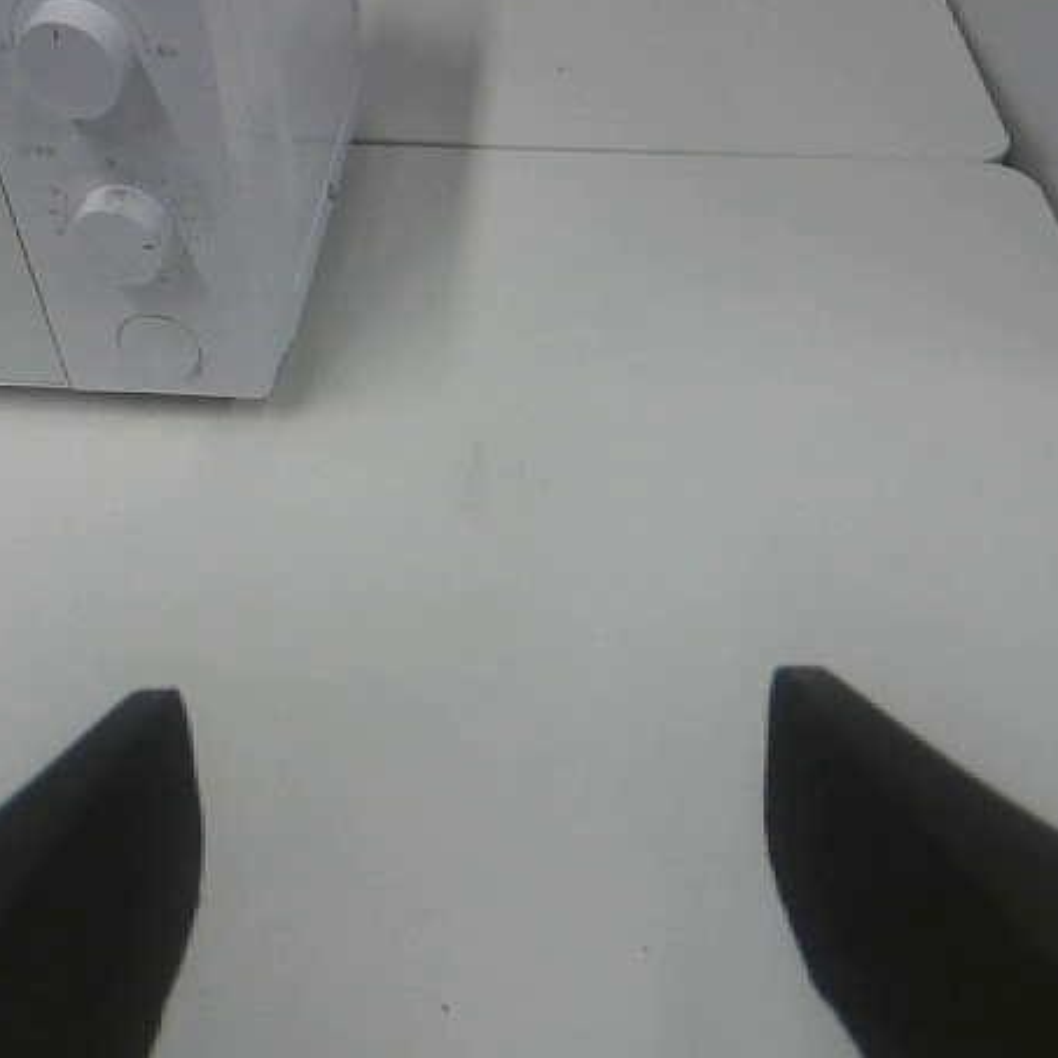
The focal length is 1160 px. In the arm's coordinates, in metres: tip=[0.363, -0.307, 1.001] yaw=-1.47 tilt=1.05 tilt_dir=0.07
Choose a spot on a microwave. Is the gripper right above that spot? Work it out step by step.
Microwave: at (19, 145)
Going straight down, the gripper lands: below the image
Offset right in the image ≈ -0.150 m
Offset up in the image ≈ 0.320 m
Image right, in the arm's axes = (cos(yaw), sin(yaw)) = (cos(-1.47), sin(-1.47)) = (0.101, -0.995)
Image up, in the arm's axes = (-sin(yaw), cos(yaw)) = (0.995, 0.101)
Move = offset right · image right + offset up · image up = -0.150 · (0.101, -0.995) + 0.320 · (0.995, 0.101) = (0.303, 0.182) m
New position = tip + move = (0.363, -0.307) + (0.303, 0.182) = (0.666, -0.125) m
Distance to move = √(0.303² + 0.182²) = 0.353 m
Lined up (within 0.02 m)? 0.353 ≥ 0.02, so no
